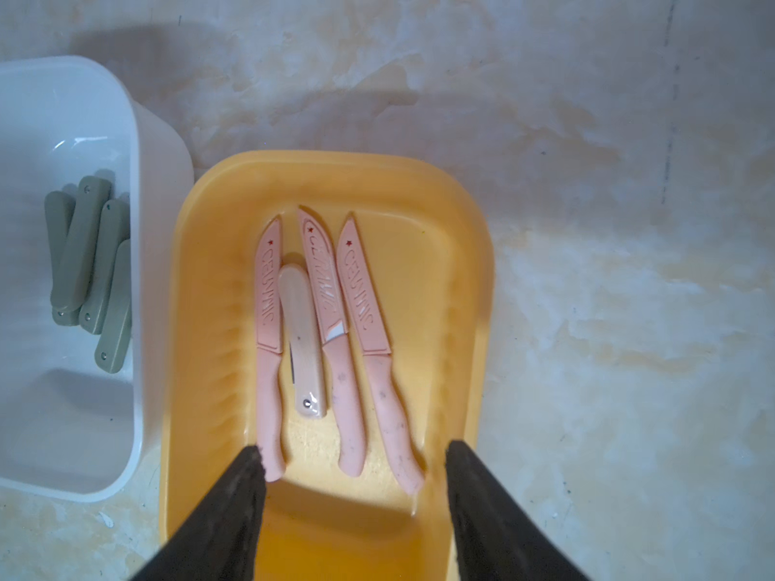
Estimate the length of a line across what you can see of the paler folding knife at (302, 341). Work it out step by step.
True size ~ 10.3 cm
Edge pixels: (292, 263), (312, 418)
Size in pixels = sqrt((312 - 292)**2 + (418 - 263)**2) = 156 px
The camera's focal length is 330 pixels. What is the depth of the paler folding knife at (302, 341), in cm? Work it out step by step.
Depth = focal length * true size / size in pixels = 330 * 10.3 / 156 = 21.8 cm
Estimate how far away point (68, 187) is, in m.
0.265
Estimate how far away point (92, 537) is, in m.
0.277
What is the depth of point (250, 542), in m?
0.085
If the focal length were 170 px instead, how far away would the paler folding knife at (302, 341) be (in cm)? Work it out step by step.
Depth = focal length * true size / size in pixels = 170 * 10.3 / 156 = 11.2 cm
